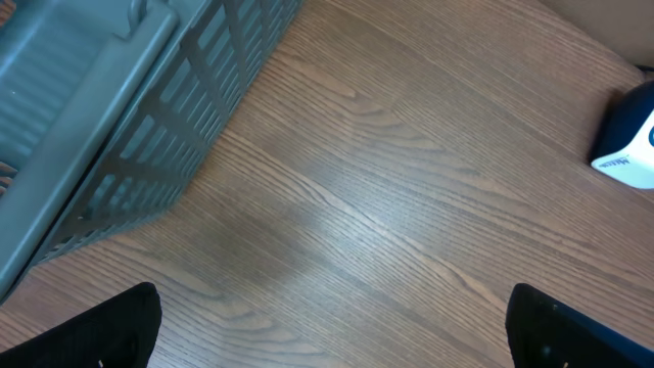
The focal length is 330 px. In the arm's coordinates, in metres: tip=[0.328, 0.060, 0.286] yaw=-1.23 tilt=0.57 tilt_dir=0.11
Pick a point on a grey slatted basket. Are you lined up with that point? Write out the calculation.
Grey slatted basket: at (107, 169)
Spot straight below the gripper: (290, 239)
Offset right in the image ≈ -0.095 m
Offset up in the image ≈ 0.047 m
Image right, in the arm's axes = (cos(yaw), sin(yaw)) = (cos(-1.23), sin(-1.23)) = (0.334, -0.942)
Image up, in the arm's axes = (-sin(yaw), cos(yaw)) = (0.942, 0.334)
Move = offset right · image right + offset up · image up = -0.095 · (0.334, -0.942) + 0.047 · (0.942, 0.334) = (0.013, 0.105) m
Goal = tip + move = (0.328, 0.060) + (0.013, 0.105) = (0.341, 0.165) m
Length of the move = √(0.013² + 0.105²) = 0.106 m
Lined up (within 0.02 m)? 0.106 ≥ 0.02, so no
